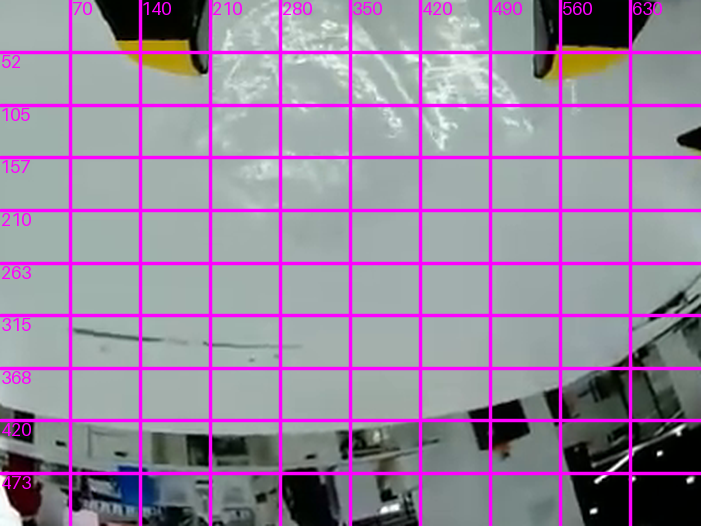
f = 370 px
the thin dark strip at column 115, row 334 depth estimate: 37.6cm
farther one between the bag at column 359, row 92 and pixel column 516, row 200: Pixel column 516, row 200
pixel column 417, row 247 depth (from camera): 33.3cm
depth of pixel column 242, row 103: 18.8cm
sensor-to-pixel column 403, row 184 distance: 26.4cm
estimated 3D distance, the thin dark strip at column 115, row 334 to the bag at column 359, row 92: 38.4cm
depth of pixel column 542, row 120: 22.7cm
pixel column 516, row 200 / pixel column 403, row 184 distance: 11.1cm
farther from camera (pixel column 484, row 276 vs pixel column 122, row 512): Pixel column 122, row 512
